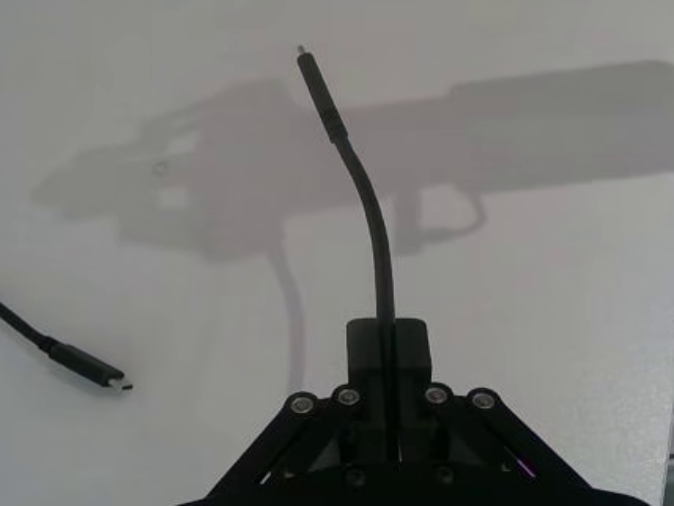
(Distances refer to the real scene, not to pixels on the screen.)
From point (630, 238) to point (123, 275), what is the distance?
21.4 cm

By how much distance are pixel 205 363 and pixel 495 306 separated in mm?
116

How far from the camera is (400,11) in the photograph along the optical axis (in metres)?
0.338

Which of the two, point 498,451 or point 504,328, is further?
point 504,328

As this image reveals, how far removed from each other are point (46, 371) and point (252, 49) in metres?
0.194

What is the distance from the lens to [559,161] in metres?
0.272

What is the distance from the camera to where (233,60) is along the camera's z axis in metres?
0.337

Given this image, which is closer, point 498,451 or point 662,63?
point 498,451

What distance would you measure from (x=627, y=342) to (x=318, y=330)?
117 millimetres

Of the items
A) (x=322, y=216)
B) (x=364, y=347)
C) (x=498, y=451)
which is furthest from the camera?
(x=322, y=216)

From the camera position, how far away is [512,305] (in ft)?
0.785

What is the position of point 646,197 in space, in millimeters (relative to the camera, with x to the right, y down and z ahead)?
(131, -23, 256)

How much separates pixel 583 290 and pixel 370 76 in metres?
0.152

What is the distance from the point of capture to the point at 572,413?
0.702ft

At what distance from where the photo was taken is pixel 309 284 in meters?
0.257

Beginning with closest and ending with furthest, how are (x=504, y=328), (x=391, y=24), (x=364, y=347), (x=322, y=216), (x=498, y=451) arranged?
(x=498, y=451)
(x=364, y=347)
(x=504, y=328)
(x=322, y=216)
(x=391, y=24)

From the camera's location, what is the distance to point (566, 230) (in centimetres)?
25.3

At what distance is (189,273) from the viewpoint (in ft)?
0.878

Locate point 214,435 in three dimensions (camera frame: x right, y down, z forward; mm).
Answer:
(-45, 67, 228)

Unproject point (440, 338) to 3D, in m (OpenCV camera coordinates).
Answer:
(0.040, 0.033, 0.236)

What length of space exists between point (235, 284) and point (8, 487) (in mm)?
112

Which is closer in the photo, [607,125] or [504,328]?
[504,328]

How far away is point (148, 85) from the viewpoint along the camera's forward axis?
0.335 metres
